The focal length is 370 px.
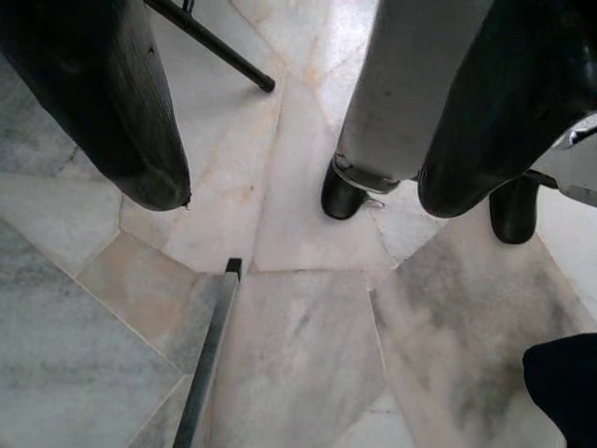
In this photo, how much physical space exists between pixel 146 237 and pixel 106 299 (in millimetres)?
123

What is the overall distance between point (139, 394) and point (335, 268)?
1.263 ft

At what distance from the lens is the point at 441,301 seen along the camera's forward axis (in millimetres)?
607

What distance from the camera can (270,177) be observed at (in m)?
0.625

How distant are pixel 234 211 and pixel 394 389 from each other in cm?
39.1

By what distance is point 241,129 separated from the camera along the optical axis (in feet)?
2.066

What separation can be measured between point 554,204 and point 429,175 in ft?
2.106

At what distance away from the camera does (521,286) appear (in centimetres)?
60.2

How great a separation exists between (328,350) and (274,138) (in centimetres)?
36.1

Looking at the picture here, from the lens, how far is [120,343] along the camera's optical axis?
2.040ft

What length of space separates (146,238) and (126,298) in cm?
10.5

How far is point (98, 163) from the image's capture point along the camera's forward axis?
0.072 m

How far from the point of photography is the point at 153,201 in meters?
0.090

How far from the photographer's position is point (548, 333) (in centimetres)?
59.7

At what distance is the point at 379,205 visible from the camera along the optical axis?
0.618 metres

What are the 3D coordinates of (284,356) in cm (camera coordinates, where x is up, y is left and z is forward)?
(-20.3, 2.0, 61.0)

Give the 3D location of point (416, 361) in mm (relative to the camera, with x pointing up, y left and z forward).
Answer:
(-211, -193, 604)

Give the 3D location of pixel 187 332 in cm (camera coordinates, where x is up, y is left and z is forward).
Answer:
(-16.7, 18.1, 61.7)
